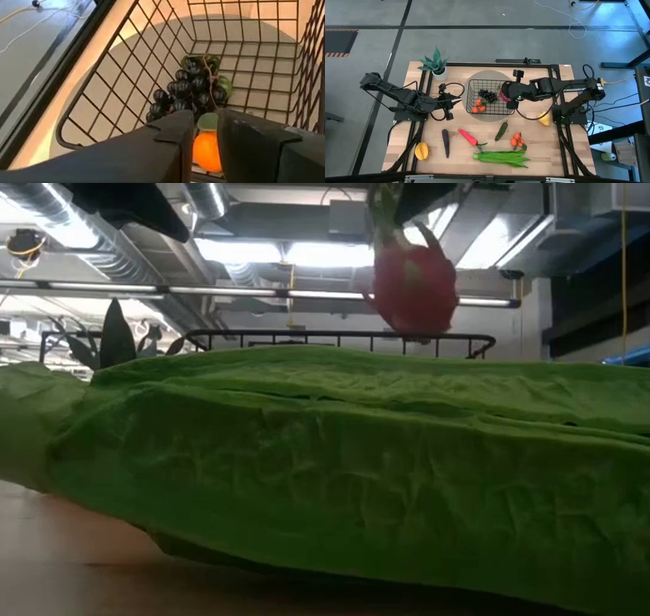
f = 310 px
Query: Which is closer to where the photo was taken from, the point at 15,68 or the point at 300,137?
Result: The point at 300,137
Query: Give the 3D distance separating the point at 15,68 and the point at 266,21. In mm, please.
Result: Approx. 1916 mm
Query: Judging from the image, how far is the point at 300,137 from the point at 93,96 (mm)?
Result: Approx. 463 mm
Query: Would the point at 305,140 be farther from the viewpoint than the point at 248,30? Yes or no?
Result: No
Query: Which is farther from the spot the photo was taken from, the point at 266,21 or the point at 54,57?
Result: The point at 54,57
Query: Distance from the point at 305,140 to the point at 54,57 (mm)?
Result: Approx. 2062 mm
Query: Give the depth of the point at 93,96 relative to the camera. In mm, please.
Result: Approx. 508 mm
